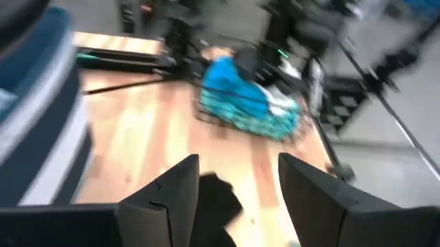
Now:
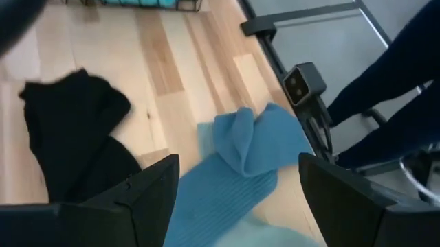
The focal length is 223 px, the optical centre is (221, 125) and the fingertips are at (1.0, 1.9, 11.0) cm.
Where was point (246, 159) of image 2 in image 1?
out of view
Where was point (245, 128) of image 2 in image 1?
out of view
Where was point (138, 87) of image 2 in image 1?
[247, 196]
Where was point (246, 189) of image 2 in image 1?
out of view
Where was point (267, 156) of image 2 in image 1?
out of view
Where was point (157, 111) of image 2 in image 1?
[259, 219]
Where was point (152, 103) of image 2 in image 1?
[256, 211]
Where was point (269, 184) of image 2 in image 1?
out of view
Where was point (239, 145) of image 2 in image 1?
out of view
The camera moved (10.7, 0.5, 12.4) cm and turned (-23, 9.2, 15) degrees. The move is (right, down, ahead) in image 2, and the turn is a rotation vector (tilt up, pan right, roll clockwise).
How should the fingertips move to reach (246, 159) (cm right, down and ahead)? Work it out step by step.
Same point in image 1: out of view, so can't triangulate
Depth by eye ≈ 26.4 cm
Right of the camera = (x - centre x) · depth / focal length = (246 - 221) · 26.4 / 223 = 3.0 cm
Down from the camera = (y - centre y) · depth / focal length = (159 - 125) · 26.4 / 223 = 4.0 cm
Offset = (right, down, depth) - fingertips = (3.0, 4.0, 26.4) - (1.0, 1.9, 11.0) = (2.0, 2.1, 15.4) cm
Between the fingers? no
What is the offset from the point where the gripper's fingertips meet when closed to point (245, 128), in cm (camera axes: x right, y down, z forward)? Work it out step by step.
Same point in image 1: out of view, so can't triangulate
Depth by eye ≈ 26.3 cm
Right of the camera = (x - centre x) · depth / focal length = (245 - 221) · 26.3 / 223 = 2.8 cm
Down from the camera = (y - centre y) · depth / focal length = (128 - 125) · 26.3 / 223 = 0.4 cm
Offset = (right, down, depth) - fingertips = (2.8, 0.4, 26.3) - (1.0, 1.9, 11.0) = (1.8, -1.5, 15.3) cm
Between the fingers? no
